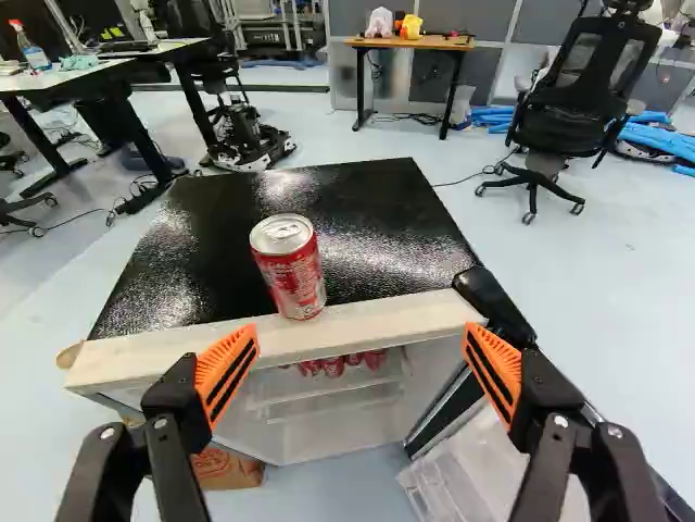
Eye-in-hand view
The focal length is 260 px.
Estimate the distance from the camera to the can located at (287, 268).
225mm
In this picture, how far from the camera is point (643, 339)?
1106mm
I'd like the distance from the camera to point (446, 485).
397mm
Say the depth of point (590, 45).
1160mm
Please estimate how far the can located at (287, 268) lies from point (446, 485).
425mm
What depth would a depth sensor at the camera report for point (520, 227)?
1625mm
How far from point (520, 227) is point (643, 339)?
809mm
